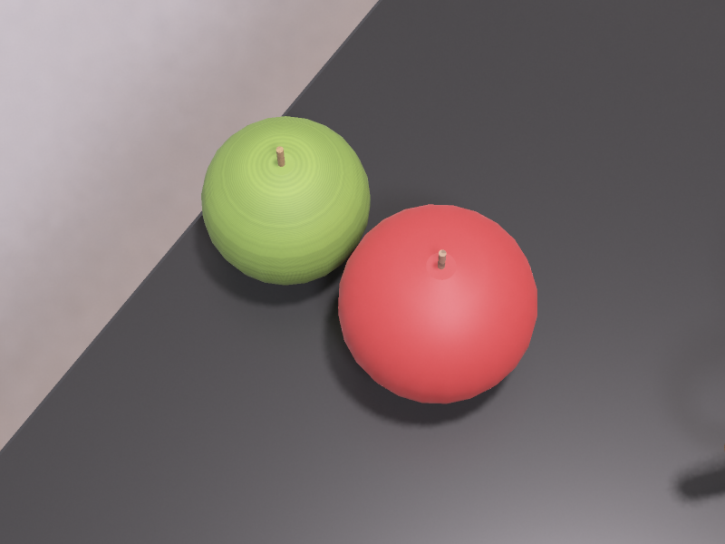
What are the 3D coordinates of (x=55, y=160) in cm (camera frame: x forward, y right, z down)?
(121.4, -25.6, -9.3)

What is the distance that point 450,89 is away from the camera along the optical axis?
22.96 inches

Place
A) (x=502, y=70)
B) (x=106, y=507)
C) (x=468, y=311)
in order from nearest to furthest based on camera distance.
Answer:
1. (x=468, y=311)
2. (x=106, y=507)
3. (x=502, y=70)

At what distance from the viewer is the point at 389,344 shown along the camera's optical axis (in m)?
0.483

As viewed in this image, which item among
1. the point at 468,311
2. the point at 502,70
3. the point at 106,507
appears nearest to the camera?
the point at 468,311

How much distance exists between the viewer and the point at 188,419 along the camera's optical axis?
20.77 inches

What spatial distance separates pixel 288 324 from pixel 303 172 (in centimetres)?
6.6

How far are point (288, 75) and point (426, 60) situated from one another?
0.980 meters

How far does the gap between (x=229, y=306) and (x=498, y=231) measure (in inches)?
4.36

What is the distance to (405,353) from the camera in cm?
48.2

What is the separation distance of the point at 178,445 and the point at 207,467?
0.044 feet

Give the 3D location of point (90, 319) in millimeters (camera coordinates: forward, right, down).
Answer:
(1461, -274, 48)

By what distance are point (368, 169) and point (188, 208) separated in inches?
38.18

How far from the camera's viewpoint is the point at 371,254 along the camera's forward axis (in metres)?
0.492

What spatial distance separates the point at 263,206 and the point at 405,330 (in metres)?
0.068

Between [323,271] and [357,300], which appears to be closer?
[357,300]

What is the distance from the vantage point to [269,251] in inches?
20.01

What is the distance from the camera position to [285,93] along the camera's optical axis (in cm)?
157.6

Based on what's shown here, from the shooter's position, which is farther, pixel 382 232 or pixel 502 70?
pixel 502 70

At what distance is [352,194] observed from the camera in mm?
513

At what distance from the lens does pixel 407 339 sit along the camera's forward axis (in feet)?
1.575

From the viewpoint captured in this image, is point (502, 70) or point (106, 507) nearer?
point (106, 507)

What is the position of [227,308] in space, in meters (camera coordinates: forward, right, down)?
(0.545, -0.050, 0.014)
